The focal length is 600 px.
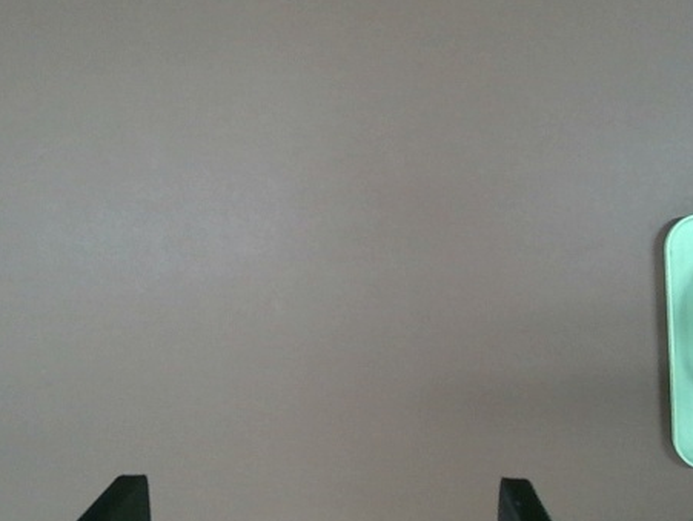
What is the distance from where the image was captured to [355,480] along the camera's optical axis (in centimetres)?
62.3

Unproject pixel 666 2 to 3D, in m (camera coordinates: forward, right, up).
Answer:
(0.616, 0.330, 0.266)

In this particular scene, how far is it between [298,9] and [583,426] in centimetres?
52.8

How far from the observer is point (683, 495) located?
60.8cm

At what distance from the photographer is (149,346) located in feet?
2.08

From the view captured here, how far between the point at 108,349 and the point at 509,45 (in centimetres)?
52.8

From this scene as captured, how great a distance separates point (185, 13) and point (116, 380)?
15.48 inches

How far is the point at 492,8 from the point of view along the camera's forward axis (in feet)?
2.05

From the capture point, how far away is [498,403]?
61.8 cm

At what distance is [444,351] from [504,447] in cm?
12.2

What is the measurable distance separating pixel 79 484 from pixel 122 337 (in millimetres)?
168

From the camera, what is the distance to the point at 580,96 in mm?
619

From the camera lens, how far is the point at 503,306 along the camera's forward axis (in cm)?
61.9

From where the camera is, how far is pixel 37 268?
0.64m

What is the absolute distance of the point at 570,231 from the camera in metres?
0.62

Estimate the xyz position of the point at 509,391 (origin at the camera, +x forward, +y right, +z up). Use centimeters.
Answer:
(61.7, 17.2, -13.8)

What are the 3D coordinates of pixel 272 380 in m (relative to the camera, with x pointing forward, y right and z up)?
(0.627, -0.078, -0.127)

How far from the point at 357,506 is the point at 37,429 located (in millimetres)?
354
